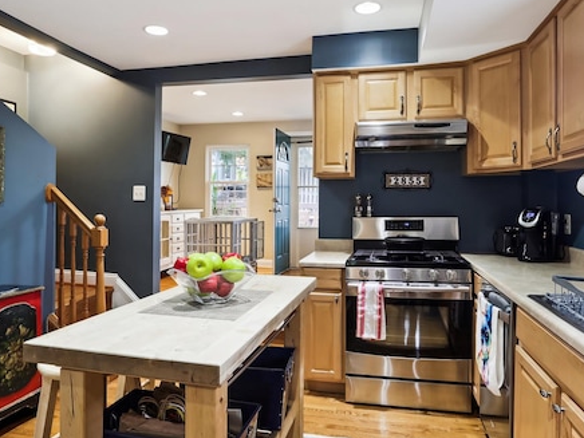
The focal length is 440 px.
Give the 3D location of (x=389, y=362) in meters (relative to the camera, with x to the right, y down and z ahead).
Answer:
(0.61, 0.89, 2.84)

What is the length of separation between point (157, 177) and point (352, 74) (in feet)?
6.53

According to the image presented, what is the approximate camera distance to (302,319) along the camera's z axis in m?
2.07

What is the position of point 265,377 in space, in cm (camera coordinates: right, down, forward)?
(-10, 61, 176)

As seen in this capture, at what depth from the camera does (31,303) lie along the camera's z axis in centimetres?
268

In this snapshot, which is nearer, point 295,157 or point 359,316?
point 359,316

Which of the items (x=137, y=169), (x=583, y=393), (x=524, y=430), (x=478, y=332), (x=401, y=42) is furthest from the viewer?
(x=137, y=169)

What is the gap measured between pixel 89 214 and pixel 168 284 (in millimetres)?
2551

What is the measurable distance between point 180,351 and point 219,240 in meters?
5.83

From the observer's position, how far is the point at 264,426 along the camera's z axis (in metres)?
1.77

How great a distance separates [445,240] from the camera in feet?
11.0

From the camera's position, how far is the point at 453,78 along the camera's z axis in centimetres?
299

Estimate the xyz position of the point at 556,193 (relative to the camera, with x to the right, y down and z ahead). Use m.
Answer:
(1.75, -0.17, 2.97)

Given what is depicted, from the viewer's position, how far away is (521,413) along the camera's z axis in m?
1.86

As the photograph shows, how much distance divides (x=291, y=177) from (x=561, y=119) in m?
5.67

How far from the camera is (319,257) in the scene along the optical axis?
10.4 feet

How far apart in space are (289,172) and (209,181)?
1.52 m

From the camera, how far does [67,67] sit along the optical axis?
13.4ft

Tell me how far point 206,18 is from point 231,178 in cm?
514

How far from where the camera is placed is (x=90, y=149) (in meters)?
4.06

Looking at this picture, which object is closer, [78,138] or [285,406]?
[285,406]

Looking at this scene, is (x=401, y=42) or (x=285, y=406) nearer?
(x=285, y=406)

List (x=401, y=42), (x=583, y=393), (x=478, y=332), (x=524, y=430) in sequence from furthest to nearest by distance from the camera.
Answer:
(x=401, y=42)
(x=478, y=332)
(x=524, y=430)
(x=583, y=393)
